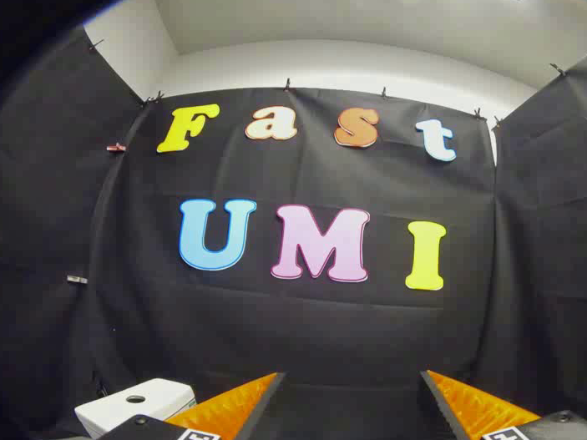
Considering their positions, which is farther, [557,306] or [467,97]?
[467,97]

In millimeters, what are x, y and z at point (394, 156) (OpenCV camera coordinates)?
(427, -334, 1103)

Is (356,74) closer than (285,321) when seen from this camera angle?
No

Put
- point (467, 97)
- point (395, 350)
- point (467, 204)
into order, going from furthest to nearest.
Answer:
point (467, 97) → point (467, 204) → point (395, 350)

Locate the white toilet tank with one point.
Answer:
(137, 405)

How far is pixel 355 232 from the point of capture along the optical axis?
1007mm

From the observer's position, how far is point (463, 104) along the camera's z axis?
1.23 m

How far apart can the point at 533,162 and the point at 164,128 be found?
178.9 cm

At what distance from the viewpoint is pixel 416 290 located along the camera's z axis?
35.79 inches

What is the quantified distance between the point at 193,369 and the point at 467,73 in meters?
2.67

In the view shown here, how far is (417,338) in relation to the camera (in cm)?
85.2

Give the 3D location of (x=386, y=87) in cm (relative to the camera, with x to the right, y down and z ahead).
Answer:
(46.2, -89.8, 129.9)

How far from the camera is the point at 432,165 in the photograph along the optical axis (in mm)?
1076

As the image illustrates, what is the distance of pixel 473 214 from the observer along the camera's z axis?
0.97m

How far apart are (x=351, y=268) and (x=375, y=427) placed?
0.83 m

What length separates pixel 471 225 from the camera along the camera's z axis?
960mm

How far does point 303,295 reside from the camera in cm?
94.6

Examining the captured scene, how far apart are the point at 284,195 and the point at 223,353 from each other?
2.481ft
